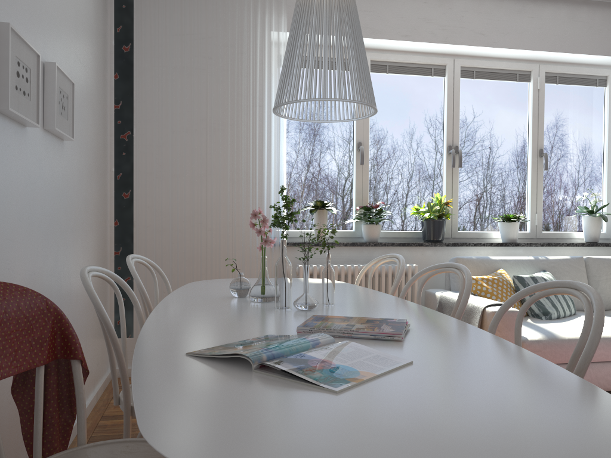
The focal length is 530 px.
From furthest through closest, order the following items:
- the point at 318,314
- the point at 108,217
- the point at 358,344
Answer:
1. the point at 108,217
2. the point at 318,314
3. the point at 358,344

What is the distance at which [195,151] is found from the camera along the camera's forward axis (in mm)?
3623

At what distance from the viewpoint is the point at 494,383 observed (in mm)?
950

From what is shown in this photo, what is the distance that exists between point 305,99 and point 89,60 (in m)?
2.13

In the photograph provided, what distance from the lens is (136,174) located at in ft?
11.8

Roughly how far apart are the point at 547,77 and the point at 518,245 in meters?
1.49

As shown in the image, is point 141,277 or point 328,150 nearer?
point 141,277

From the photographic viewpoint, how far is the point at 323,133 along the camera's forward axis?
13.5 ft

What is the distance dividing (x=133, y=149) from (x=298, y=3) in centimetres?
250

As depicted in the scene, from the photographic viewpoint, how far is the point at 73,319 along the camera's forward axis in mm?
2638

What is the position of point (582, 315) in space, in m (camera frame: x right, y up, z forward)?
(1.85, -0.52, 3.54)

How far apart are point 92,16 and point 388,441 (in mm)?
3113

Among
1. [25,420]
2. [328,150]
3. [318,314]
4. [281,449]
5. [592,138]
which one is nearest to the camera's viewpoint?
[281,449]

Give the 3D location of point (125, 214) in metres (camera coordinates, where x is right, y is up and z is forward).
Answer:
(-1.24, 0.16, 3.65)

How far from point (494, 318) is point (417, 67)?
320 centimetres

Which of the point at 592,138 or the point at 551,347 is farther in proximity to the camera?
the point at 592,138

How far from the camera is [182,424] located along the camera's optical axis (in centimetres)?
75

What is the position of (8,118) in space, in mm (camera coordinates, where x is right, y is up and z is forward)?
(-996, 400, 1772)

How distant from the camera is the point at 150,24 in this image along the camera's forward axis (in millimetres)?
3559

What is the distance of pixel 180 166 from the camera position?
3.61m

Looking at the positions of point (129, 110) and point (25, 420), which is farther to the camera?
point (129, 110)

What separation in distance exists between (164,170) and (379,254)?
5.46 ft

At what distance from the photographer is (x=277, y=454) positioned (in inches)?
25.6
